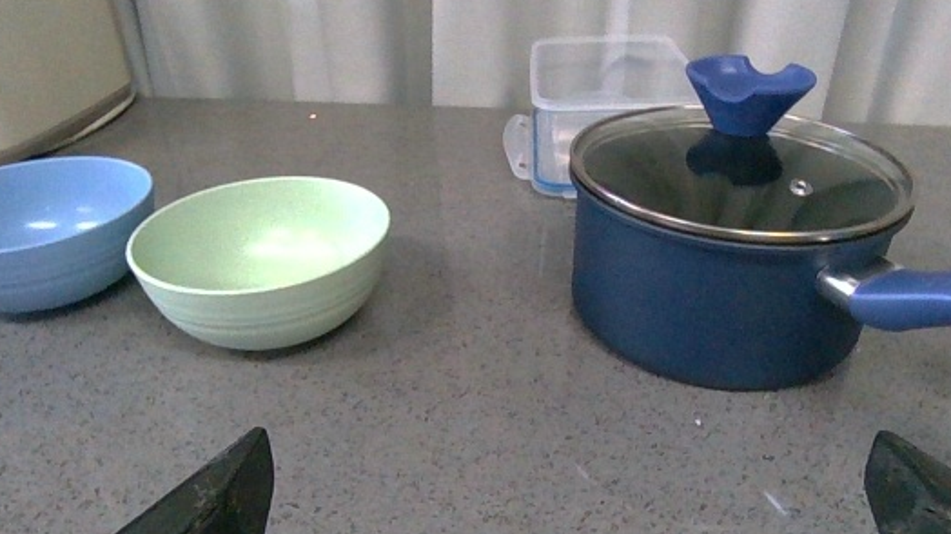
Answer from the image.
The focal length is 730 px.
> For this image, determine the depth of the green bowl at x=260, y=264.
0.443 m
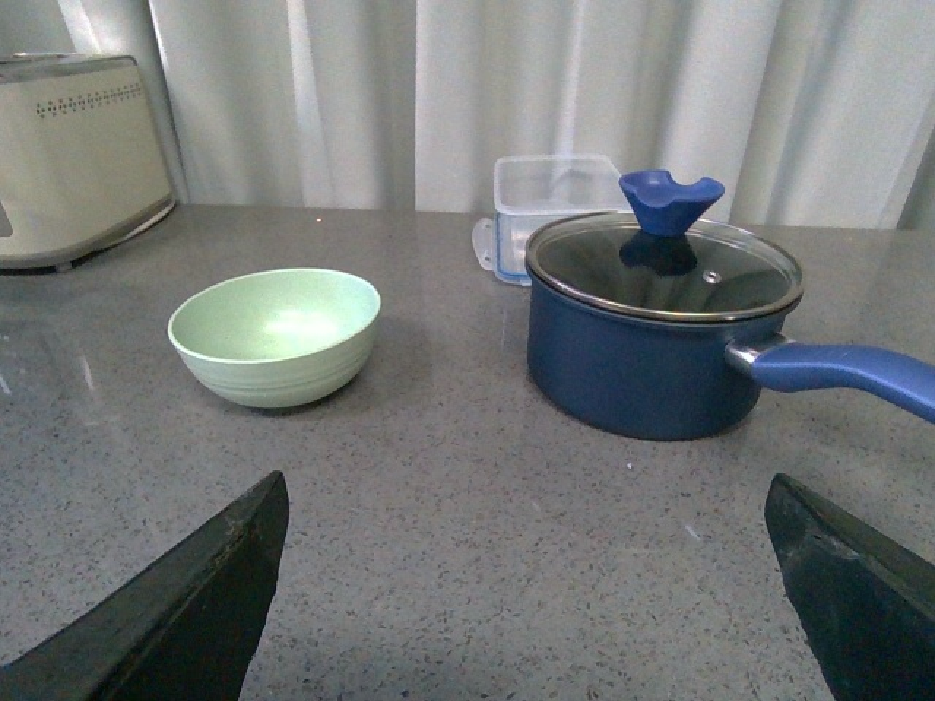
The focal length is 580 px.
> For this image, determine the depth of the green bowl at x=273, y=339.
0.440 m
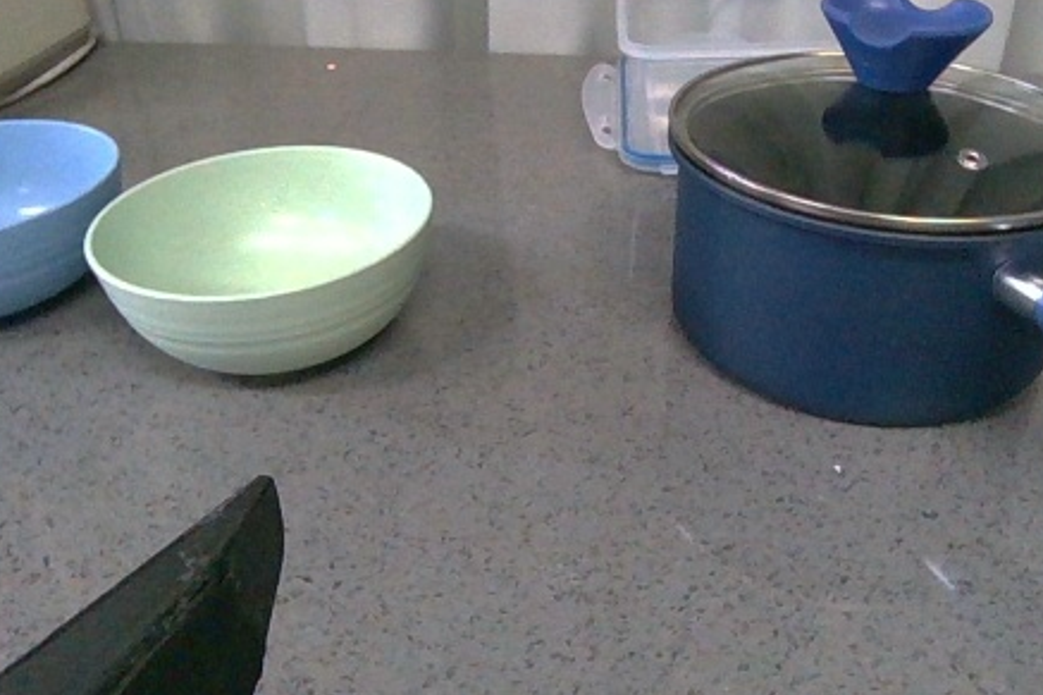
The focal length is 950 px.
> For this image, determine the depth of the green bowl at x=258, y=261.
0.441 m
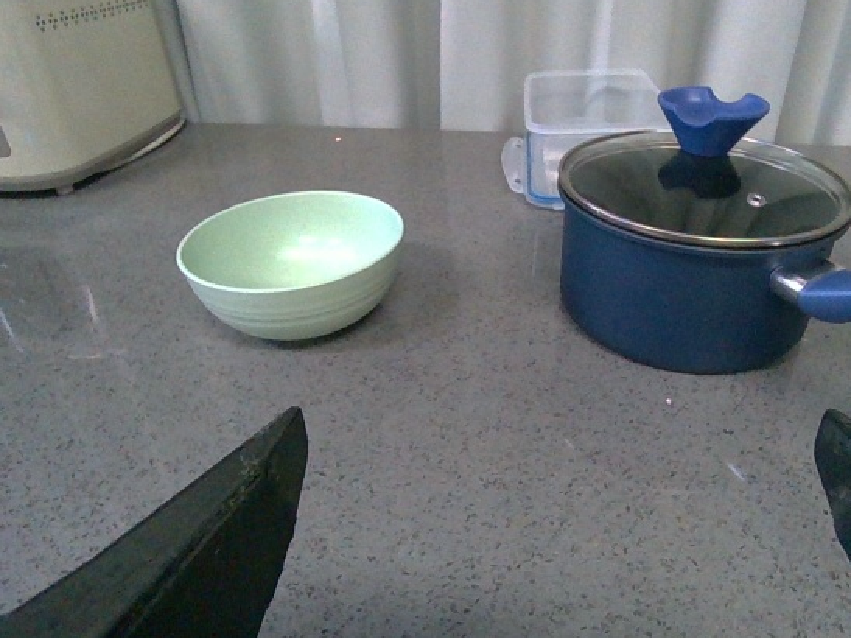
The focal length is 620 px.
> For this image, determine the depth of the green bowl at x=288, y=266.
0.439 m
